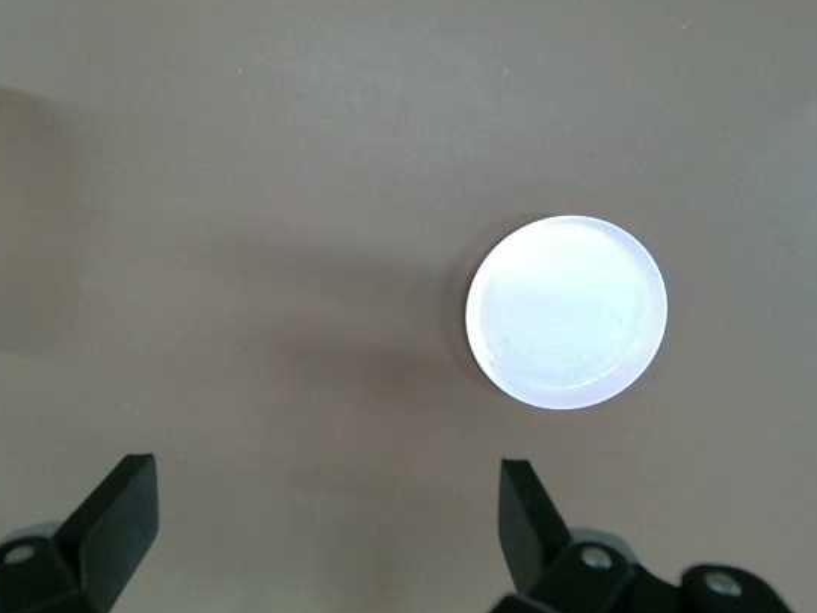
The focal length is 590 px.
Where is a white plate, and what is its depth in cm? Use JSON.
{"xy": [568, 296], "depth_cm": 55.3}
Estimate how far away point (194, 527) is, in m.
0.610
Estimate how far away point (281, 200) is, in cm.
55.2
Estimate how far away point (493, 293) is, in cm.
55.3
